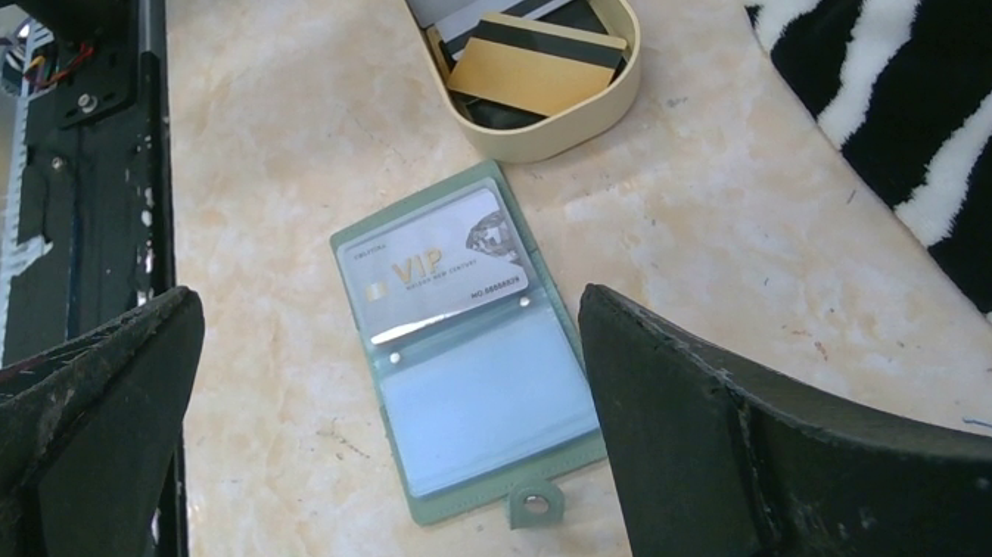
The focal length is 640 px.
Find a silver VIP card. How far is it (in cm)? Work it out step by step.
Location: (439, 267)
Endpoints: (351, 297), (514, 234)
Span in pixels = sqrt((514 - 351)^2 + (297 - 234)^2) = 175 px
True span: about 9.1 cm
Depth = focal length * true span / span in pixels = 640 * 9.1 / 175 = 33.3 cm
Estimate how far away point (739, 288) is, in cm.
28.7
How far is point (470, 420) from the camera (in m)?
0.297
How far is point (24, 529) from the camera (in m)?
0.078
